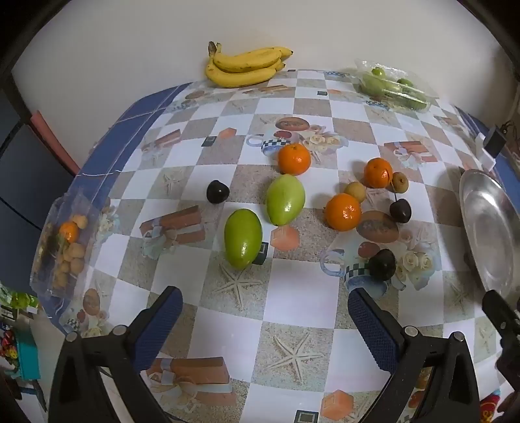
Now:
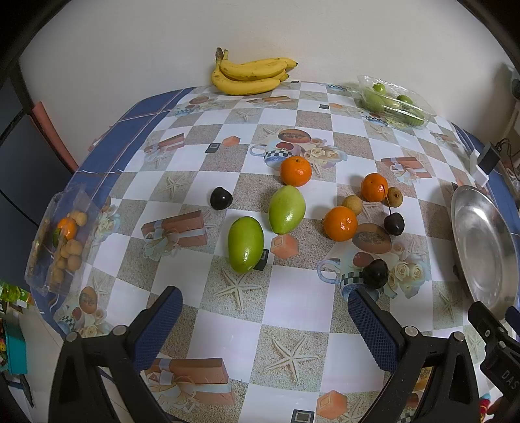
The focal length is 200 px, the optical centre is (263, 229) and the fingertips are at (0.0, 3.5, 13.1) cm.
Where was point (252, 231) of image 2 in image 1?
[249, 224]
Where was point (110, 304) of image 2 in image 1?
[111, 305]
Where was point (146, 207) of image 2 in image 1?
[144, 206]
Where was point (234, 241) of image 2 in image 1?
[230, 235]
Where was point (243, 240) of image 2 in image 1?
[240, 234]
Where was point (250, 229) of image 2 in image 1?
[247, 222]
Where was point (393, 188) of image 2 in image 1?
[398, 173]
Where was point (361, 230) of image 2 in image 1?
[365, 219]
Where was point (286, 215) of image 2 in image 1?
[284, 206]
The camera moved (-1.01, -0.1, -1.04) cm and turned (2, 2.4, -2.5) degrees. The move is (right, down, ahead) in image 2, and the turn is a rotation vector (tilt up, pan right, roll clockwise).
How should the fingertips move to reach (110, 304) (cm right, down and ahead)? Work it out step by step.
Same point in image 1: (111, 305)
Lens distortion: too large to triangulate
Depth: about 19.0 cm
Right of the camera: about -20.0 cm
Down from the camera: about 9.9 cm
From the fingertips = (right, down, depth) - fingertips = (-20.0, 9.9, 19.0) - (0.0, 3.5, 13.1) = (-20.0, 6.4, 5.9) cm
Between the fingers? no
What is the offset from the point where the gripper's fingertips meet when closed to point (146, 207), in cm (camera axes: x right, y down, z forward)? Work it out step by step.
Same point in image 1: (144, 206)
Lens distortion: too large to triangulate
Depth: about 25.9 cm
Right of the camera: about -17.4 cm
Down from the camera: about -3.2 cm
From the fingertips = (right, down, depth) - fingertips = (-17.4, -3.2, 25.9) - (0.0, 3.5, 13.1) = (-17.4, -6.7, 12.8) cm
Between the fingers? no
